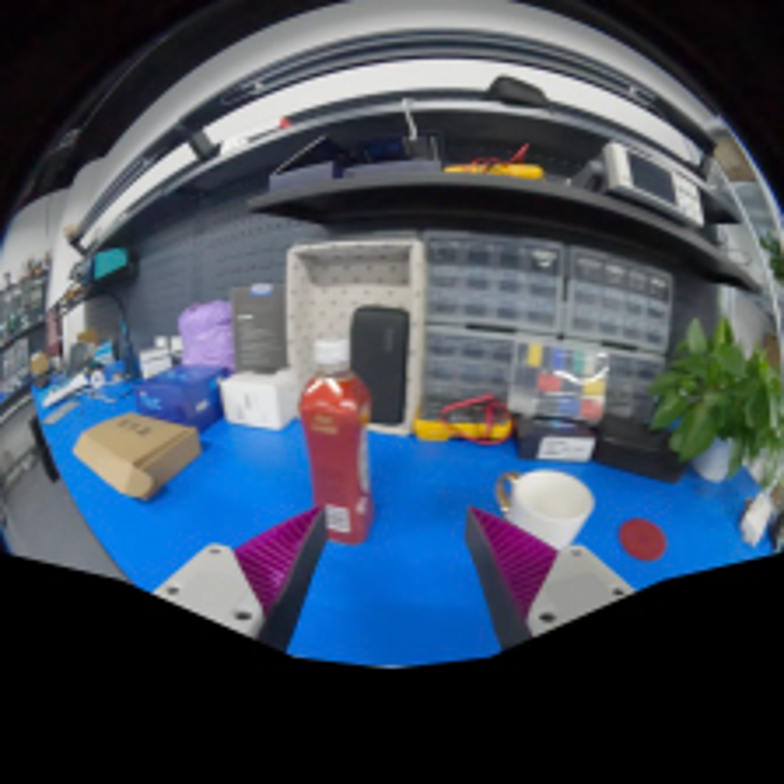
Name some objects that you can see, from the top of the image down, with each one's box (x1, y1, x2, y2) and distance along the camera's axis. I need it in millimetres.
1. clear plastic drawer cabinet: [564, 248, 672, 354]; 474 mm
2. purple plastic bag: [178, 301, 234, 371]; 648 mm
3. black power bank: [350, 304, 410, 424]; 525 mm
4. red ketchup bottle: [301, 340, 374, 542]; 255 mm
5. white box: [140, 346, 172, 378]; 844 mm
6. blue box: [136, 364, 228, 430]; 506 mm
7. white box: [220, 371, 301, 430]; 566 mm
8. white mug: [497, 469, 595, 550]; 303 mm

